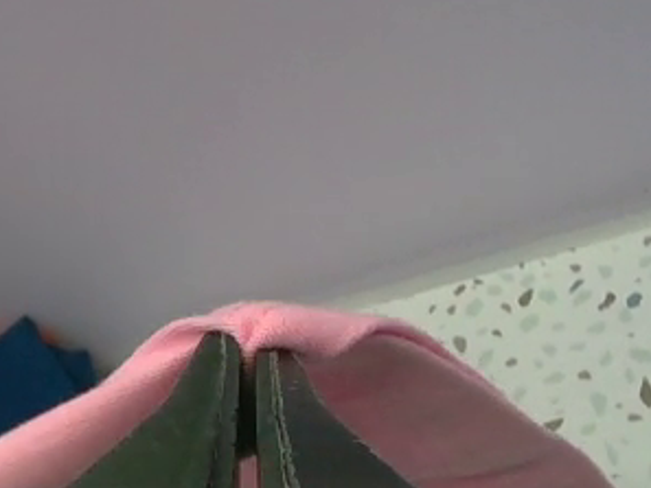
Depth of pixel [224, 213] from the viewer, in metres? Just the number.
0.852
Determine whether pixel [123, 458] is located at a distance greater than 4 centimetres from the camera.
yes
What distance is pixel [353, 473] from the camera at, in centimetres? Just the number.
8.5
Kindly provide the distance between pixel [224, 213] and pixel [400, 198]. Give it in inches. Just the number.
6.8
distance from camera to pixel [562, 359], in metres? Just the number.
0.763
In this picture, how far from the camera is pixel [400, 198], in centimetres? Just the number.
83.3
